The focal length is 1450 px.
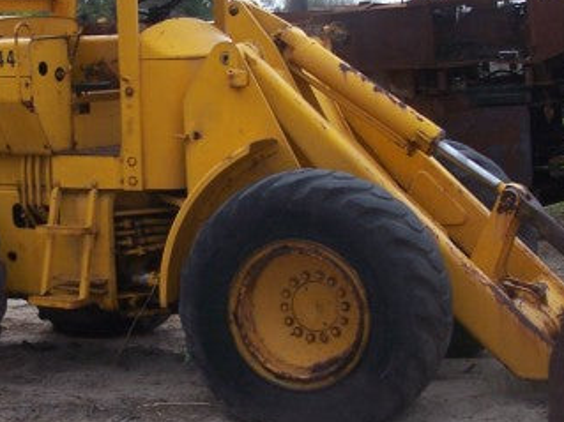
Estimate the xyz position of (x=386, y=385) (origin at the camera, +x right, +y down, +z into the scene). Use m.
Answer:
(0.41, 0.69, 5.73)

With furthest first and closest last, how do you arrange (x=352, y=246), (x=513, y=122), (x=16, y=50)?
1. (x=513, y=122)
2. (x=16, y=50)
3. (x=352, y=246)

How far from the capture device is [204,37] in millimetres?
6787

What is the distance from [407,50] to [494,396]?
601cm

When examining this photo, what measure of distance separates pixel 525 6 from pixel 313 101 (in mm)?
5090

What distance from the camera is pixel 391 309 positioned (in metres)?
5.65

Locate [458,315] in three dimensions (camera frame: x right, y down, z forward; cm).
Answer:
(71, 42, 588)

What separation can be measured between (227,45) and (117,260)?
1.25 m

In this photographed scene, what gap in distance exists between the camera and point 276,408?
5944 millimetres

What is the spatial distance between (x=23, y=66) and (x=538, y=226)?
2.53 metres

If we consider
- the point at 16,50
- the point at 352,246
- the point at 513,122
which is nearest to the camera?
the point at 352,246

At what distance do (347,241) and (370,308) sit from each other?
0.92 feet

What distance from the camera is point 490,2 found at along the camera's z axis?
11.7 metres

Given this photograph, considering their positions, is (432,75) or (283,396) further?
(432,75)

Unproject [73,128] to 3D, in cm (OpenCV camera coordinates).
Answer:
(-102, -41, 705)

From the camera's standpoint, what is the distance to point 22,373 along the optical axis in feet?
24.3

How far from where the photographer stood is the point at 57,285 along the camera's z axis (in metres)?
6.98

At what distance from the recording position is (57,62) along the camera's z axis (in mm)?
6972

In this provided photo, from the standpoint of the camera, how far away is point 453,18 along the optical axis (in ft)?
39.0

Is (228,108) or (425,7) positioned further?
(425,7)

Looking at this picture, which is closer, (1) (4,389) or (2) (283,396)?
(2) (283,396)

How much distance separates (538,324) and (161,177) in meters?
1.88

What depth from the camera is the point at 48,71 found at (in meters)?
6.91
